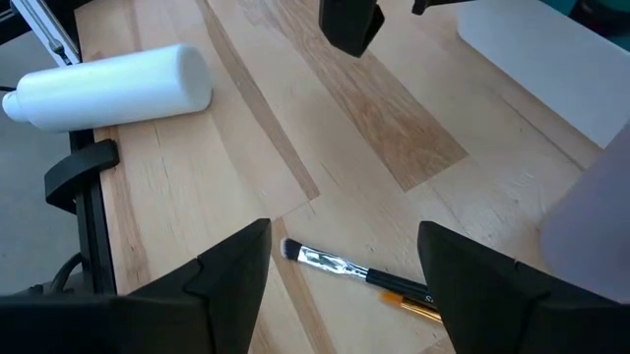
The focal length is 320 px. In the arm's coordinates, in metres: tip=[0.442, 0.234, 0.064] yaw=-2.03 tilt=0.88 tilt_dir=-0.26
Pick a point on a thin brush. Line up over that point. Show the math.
Thin brush: pixel (359, 273)
Spot straight below the gripper: (365, 274)
Gap right in the picture ≈ -0.004 m
Gap up in the picture ≈ 0.000 m
Picture right, in the arm's axes = (cos(yaw), sin(yaw)) = (cos(-2.03), sin(-2.03)) = (-0.443, -0.896)
Picture up, in the arm's axes = (-sin(yaw), cos(yaw)) = (0.896, -0.443)
Move = gap right * picture right + gap up * picture up = -0.004 * (-0.443, -0.896) + 0.000 * (0.896, -0.443) = (0.002, 0.004) m
Goal = tip + move = (0.442, 0.234) + (0.002, 0.004) = (0.444, 0.238) m
Distance to move = sqrt(0.002^2 + 0.004^2) = 0.004 m
Lined up before the move (within 0.02 m)? 0.004 < 0.02, so yes
